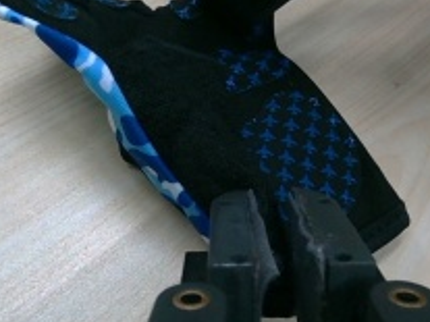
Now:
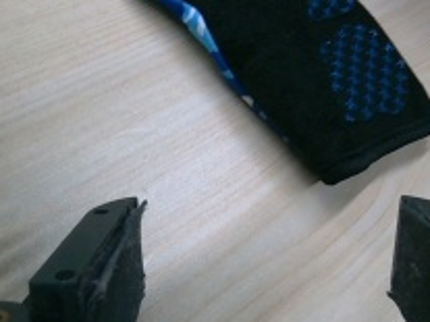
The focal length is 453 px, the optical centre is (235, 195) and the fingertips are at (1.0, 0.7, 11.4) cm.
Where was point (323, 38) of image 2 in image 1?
[246, 115]
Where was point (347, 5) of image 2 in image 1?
[281, 67]
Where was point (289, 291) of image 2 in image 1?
out of view
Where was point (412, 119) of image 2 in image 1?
[367, 222]
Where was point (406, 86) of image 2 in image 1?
[357, 172]
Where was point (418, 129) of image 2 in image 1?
[377, 236]
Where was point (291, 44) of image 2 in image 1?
[213, 122]
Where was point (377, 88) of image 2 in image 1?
[318, 182]
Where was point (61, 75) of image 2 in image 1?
out of view
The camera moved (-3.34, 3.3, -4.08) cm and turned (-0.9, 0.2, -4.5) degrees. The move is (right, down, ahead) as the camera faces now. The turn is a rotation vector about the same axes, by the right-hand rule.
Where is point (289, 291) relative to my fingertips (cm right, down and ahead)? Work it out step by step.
In image 1: out of view, so can't triangulate
Estimated depth ≈ 13.4 cm
Right of the camera = (x - centre x) · depth / focal length = (289 - 235) · 13.4 / 453 = 1.6 cm
Down from the camera = (y - centre y) · depth / focal length = (291 - 195) · 13.4 / 453 = 2.8 cm
Offset = (right, down, depth) - fingertips = (1.6, 2.8, 13.4) - (1.0, 0.7, 11.4) = (0.6, 2.1, 2.0) cm
Between the fingers? no
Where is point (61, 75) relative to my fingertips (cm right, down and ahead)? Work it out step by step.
In image 1: out of view, so can't triangulate
Estimated depth ≈ 14.4 cm
Right of the camera = (x - centre x) · depth / focal length = (61 - 235) · 14.4 / 453 = -5.5 cm
Down from the camera = (y - centre y) · depth / focal length = (75 - 195) · 14.4 / 453 = -3.8 cm
Offset = (right, down, depth) - fingertips = (-5.5, -3.8, 14.4) - (1.0, 0.7, 11.4) = (-6.5, -4.5, 3.0) cm
Between the fingers? no
